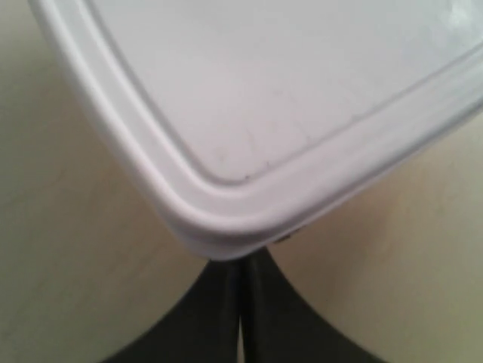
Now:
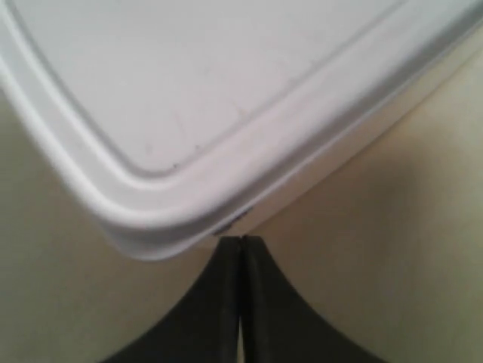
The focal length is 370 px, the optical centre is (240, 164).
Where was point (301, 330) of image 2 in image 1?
on the gripper
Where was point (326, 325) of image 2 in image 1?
on the gripper
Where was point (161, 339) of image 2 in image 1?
on the gripper
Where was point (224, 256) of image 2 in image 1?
on the gripper
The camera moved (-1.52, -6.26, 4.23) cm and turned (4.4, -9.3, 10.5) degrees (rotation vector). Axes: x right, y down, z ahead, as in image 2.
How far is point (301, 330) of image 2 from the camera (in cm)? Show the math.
Match in image 1: it moves with the camera, so can't triangulate
Depth ≈ 6.8 cm
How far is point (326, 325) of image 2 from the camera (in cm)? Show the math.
Match in image 1: it moves with the camera, so can't triangulate
Depth ≈ 7.1 cm
